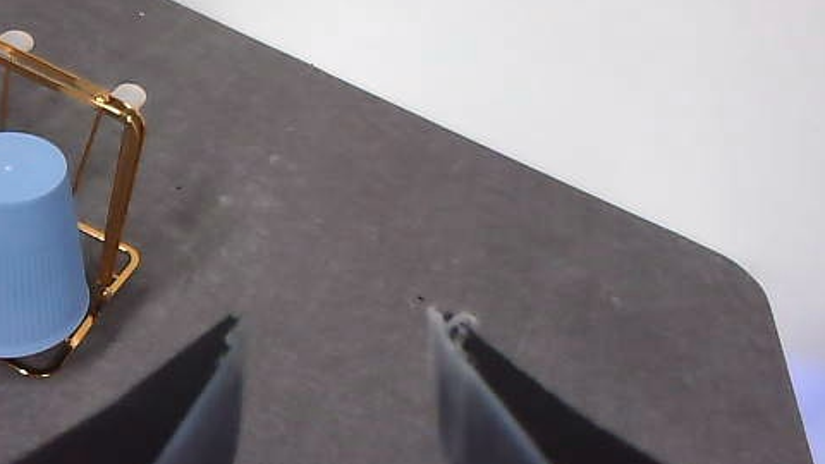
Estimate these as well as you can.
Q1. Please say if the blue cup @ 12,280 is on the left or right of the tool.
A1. In the photo, the blue cup @ 12,280 is found to the left of the gripper.

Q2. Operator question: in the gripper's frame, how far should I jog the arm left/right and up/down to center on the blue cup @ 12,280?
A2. To line the gripper up with the blue cup @ 12,280 in its own frame, it should move 0.176 metres left and 0.121 metres down.

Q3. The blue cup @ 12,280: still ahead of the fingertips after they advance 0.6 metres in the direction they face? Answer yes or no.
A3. no

